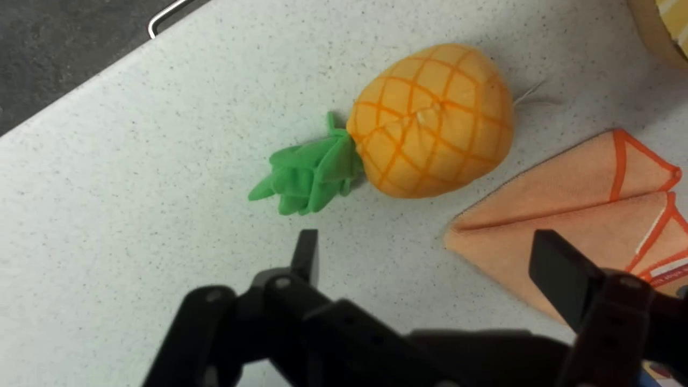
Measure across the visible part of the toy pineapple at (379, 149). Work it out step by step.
Physical span: about 16.2 cm
Edges: (280, 199), (506, 86)
Span in the image = sqrt((506 - 280)^2 + (199 - 86)^2) = 253 px
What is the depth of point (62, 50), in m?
1.078
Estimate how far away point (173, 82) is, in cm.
26.2
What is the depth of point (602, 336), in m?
0.086
